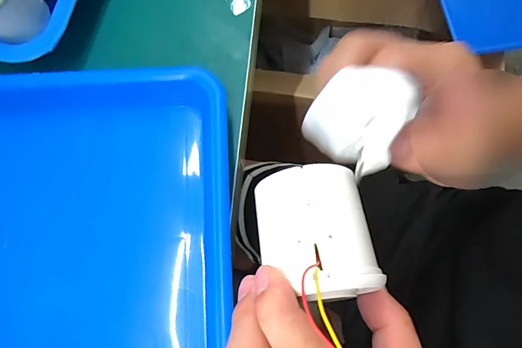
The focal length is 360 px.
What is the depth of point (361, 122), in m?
0.148
